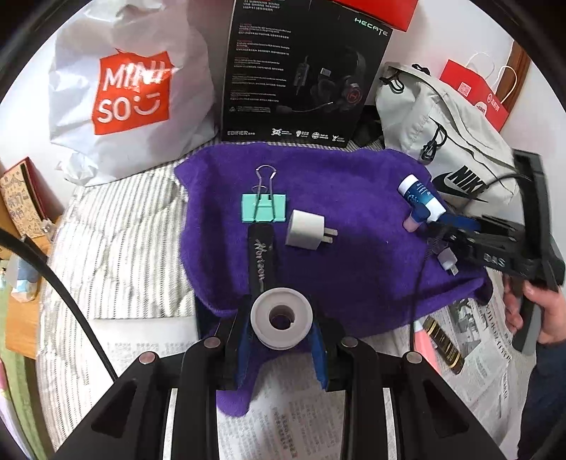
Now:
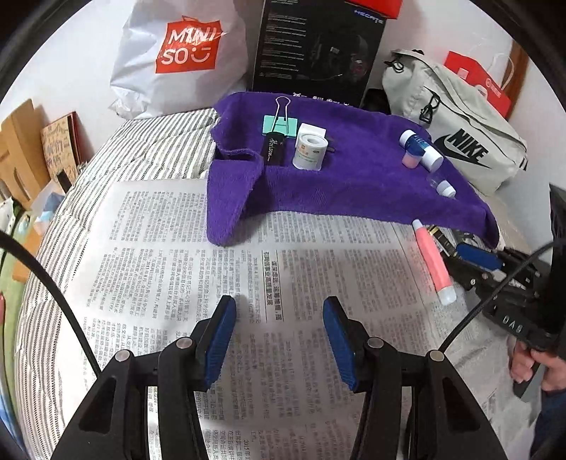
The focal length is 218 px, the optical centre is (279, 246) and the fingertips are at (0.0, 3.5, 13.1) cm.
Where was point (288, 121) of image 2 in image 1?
[274, 200]
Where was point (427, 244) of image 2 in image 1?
[424, 351]
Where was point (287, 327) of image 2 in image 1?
out of view
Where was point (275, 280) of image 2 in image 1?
[287, 432]
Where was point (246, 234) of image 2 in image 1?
[251, 391]
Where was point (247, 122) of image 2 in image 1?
[223, 202]
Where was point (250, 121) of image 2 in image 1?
[226, 198]
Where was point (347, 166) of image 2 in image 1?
[348, 257]
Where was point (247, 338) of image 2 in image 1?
out of view
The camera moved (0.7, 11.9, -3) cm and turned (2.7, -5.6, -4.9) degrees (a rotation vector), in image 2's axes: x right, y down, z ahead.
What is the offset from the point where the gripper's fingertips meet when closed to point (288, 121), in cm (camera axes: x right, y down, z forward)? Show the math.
Match in image 1: (274, 200)
Lens distortion: too large to triangulate
Estimated depth ≈ 23.6 cm
Right of the camera ≈ 1.1 cm
Down from the camera ≈ -15.3 cm
From the fingertips = (right, down, depth) − fingertips = (1.1, -15.3, 23.6) − (0.0, 3.5, 13.1) = (1.1, -18.8, 10.5) cm
Would closing now pinch that exact spot? no
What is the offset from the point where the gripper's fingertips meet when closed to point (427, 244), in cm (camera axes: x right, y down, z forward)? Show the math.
Match in image 1: (424, 351)
Lens distortion: too large to triangulate
Estimated depth ≈ 16.6 cm
Right of the camera ≈ 13.5 cm
Down from the camera ≈ -0.2 cm
From the fingertips = (right, down, depth) − fingertips = (13.5, -0.2, 16.6) − (0.0, 3.5, 13.1) = (13.5, -3.7, 3.5) cm
Would closing now pinch that exact spot? no
